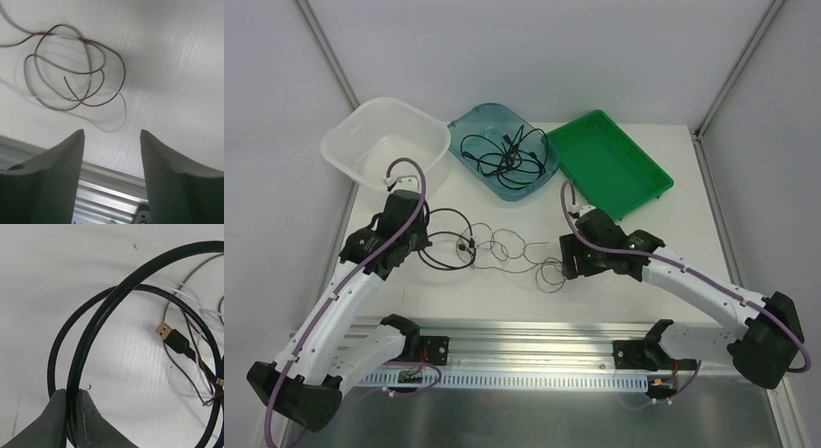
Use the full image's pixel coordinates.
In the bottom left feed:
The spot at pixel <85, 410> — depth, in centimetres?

Around 10.9 centimetres.

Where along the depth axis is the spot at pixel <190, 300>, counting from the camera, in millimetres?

Roughly 324 millimetres from the viewpoint.

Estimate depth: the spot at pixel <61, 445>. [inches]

Roughly 3.3 inches.

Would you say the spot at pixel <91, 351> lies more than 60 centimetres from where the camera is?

nope

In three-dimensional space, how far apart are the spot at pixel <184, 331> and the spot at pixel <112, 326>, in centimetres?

About 7.2 centimetres.

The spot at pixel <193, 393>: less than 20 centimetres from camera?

nope

